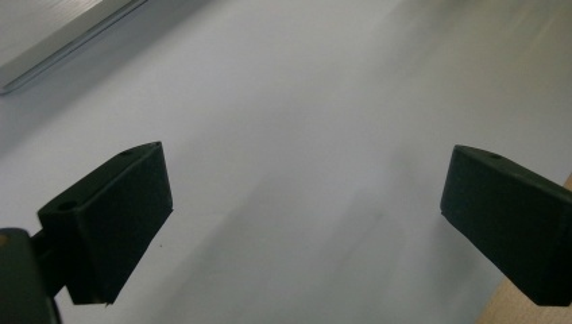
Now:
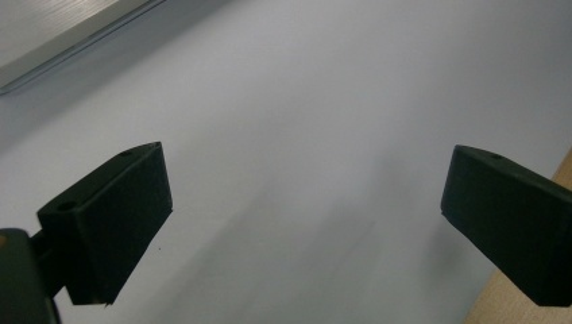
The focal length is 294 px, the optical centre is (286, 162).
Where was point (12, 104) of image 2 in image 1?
[15, 103]
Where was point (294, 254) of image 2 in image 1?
[296, 252]
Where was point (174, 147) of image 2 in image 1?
[174, 147]
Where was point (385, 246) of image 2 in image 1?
[391, 242]
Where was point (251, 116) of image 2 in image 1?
[251, 108]
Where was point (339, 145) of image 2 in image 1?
[343, 136]
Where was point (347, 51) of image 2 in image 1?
[351, 37]
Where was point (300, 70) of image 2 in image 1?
[302, 58]
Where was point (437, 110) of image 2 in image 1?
[449, 96]
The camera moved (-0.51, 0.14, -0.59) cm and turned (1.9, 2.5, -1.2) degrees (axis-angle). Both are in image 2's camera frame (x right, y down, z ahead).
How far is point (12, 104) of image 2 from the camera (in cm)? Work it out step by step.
Match in image 1: (15, 103)
Lens distortion: small
Without the rotation = (15, 103) rotated by (-1.9, -2.5, 1.2) degrees = (-7, 105)
Disparity in x = -7 − 12 = -19 px
Pixels from centre = -7 − 286 = -293 px
Depth = (focal length × move right − pixels from centre × move ahead) / disparity = (294 × (-0.51) − (-293) × (-0.59)) / (-19) = (-149.94 − 172.87) / (-19) = -322.81 / (-19) = 17.0 cm
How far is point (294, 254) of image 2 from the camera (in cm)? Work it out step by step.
Match in image 1: (296, 252)
Lens distortion: small
Without the rotation = (296, 252) rotated by (-1.9, -2.5, 1.2) degrees = (281, 263)
Disparity in x = 281 − 294 = -13 px
Pixels from centre = 281 − 286 = -5 px
Depth = (focal length × move right − pixels from centre × move ahead) / disparity = (294 × (-0.51) − (-5) × (-0.59)) / (-13) = (-149.94 − 2.95) / (-13) = -152.89 / (-13) = 11.8 cm
